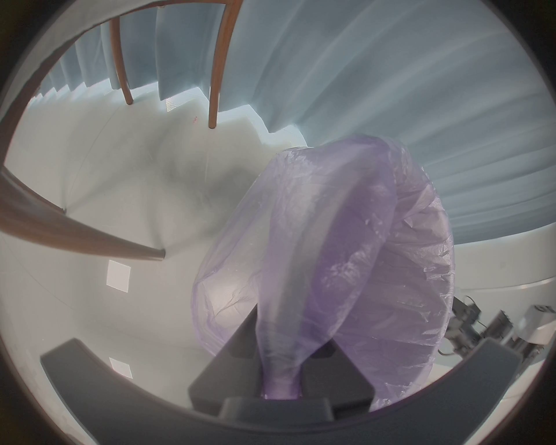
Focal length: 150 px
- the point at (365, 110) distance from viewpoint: 35 cm
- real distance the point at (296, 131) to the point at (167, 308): 71 cm
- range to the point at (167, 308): 30 cm
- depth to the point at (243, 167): 45 cm
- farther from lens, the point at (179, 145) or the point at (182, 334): the point at (179, 145)
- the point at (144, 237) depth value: 31 cm
